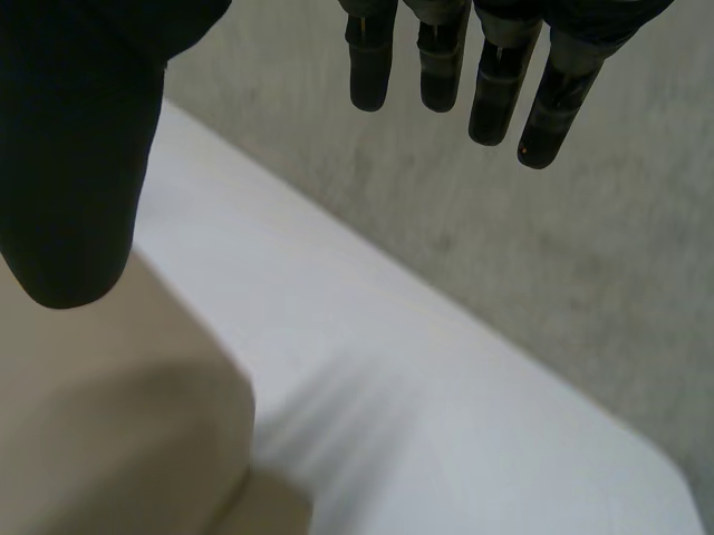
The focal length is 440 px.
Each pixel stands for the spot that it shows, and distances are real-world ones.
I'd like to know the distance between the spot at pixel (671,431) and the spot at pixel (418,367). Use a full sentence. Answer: The distance separating the spot at pixel (671,431) and the spot at pixel (418,367) is roughly 36.2 centimetres.
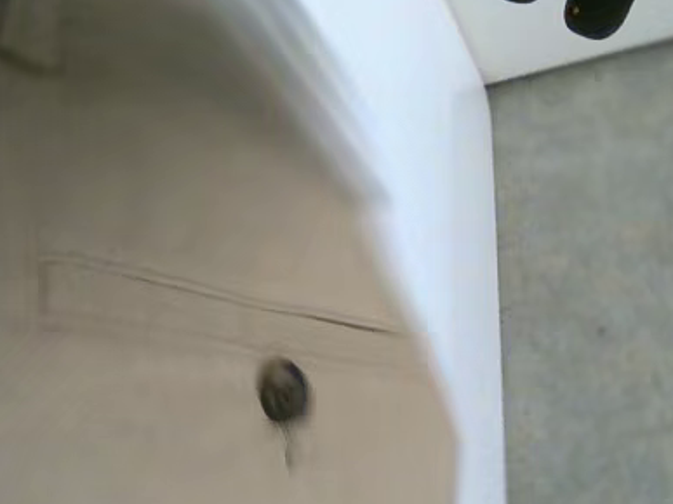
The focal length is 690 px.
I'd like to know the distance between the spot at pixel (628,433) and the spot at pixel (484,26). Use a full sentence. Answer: The distance separating the spot at pixel (628,433) and the spot at pixel (484,26) is roughly 46.8 centimetres.
